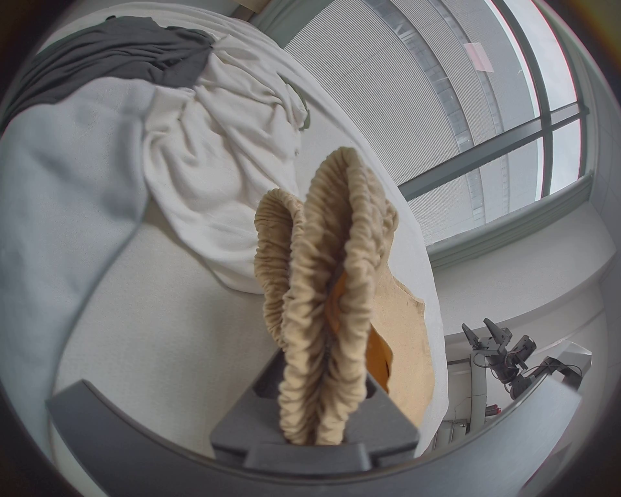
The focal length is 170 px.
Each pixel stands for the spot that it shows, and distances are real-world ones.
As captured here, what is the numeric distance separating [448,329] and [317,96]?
2205 mm

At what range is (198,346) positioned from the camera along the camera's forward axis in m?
0.071

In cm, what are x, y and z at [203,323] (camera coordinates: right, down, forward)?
(-6.0, 4.2, 7.8)

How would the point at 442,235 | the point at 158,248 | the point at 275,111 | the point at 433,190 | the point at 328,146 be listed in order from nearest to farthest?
the point at 158,248, the point at 275,111, the point at 328,146, the point at 433,190, the point at 442,235

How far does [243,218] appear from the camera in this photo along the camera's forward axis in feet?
0.357

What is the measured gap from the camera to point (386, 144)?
1016mm

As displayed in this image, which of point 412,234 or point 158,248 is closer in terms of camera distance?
point 158,248

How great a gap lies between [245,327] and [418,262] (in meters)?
0.704

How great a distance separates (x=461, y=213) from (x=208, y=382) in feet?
6.273

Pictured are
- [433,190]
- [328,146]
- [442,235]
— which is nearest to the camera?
[328,146]

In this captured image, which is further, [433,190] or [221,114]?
[433,190]

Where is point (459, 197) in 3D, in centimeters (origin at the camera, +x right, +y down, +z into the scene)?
(128.4, -43.8, 110.8)

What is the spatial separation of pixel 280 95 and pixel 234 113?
0.220ft

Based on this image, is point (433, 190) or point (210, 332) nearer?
point (210, 332)

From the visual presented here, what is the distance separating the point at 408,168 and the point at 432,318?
44.58 inches

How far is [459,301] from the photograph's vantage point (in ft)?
4.506

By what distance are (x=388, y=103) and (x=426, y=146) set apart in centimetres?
43.5

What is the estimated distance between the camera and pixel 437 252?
4.843 feet

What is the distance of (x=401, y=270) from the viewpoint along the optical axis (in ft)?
1.199

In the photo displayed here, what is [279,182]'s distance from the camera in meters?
0.127

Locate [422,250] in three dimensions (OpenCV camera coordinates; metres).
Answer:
(0.656, 0.014, 0.869)

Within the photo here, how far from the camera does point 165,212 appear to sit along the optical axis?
71mm

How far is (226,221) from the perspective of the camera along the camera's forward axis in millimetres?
102
